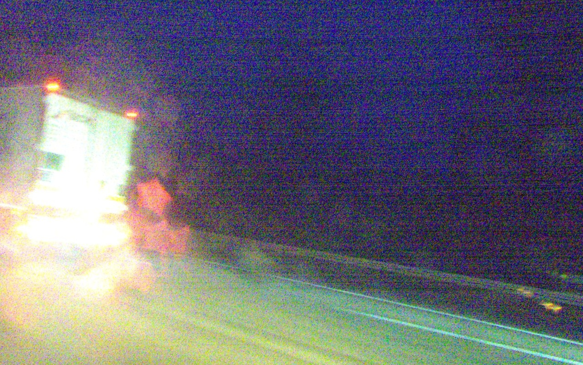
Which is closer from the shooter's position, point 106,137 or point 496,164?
point 106,137

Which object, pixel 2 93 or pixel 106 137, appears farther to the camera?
pixel 2 93

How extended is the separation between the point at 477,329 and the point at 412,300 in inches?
108

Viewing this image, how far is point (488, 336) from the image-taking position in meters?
7.98

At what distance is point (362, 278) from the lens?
55.3 feet

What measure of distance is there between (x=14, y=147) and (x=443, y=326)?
1085 cm

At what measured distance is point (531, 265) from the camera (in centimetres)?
1956

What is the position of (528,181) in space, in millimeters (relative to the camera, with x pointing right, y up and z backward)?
(10794, 30, -20033)

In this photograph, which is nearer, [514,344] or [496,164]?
[514,344]

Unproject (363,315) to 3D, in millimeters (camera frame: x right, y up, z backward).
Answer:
(1440, -2568, -8713)

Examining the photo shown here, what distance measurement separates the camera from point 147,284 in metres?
8.89

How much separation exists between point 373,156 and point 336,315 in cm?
2469

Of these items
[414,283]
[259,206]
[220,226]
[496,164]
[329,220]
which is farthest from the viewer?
[259,206]

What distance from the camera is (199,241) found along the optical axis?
946 inches

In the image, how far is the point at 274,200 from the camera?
97.4 ft

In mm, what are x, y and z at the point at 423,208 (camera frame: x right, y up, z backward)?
(8120, -1517, -27183)

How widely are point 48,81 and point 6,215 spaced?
11.0 feet

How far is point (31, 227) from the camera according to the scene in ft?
33.2

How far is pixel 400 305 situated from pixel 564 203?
38.5 ft

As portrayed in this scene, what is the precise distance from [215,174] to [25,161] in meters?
18.6

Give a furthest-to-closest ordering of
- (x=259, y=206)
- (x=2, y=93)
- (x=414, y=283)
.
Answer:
(x=259, y=206) > (x=414, y=283) > (x=2, y=93)

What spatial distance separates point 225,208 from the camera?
29456mm

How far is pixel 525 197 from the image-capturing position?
20146 millimetres
